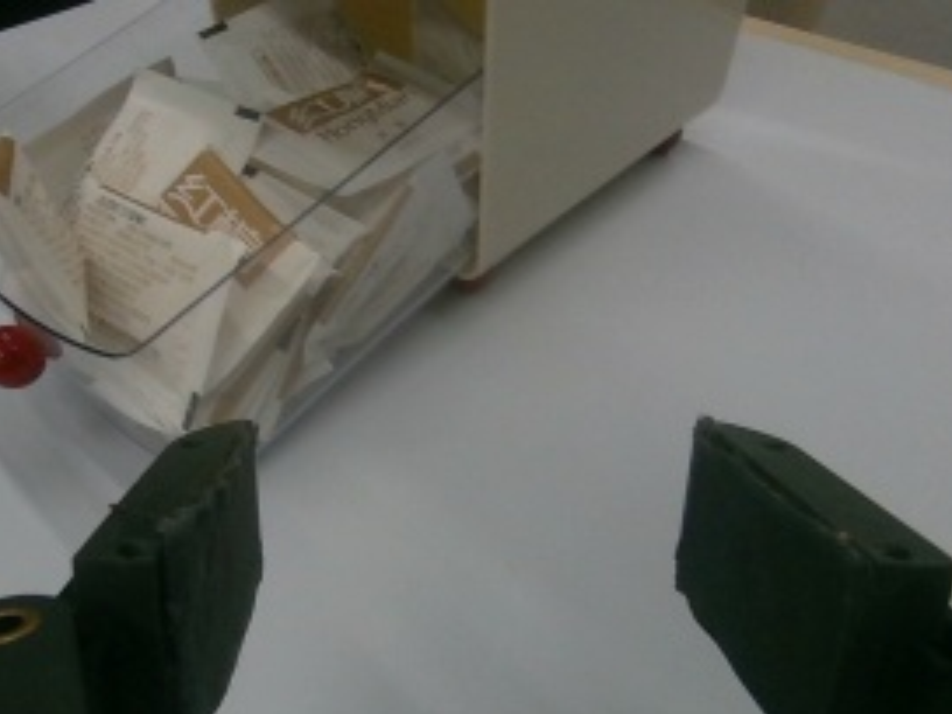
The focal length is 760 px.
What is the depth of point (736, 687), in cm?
16.9
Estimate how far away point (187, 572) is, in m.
0.07
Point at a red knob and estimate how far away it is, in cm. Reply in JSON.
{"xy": [12, 351], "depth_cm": 20.0}
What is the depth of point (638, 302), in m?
0.26
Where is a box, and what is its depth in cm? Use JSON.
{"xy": [393, 173], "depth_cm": 20.1}
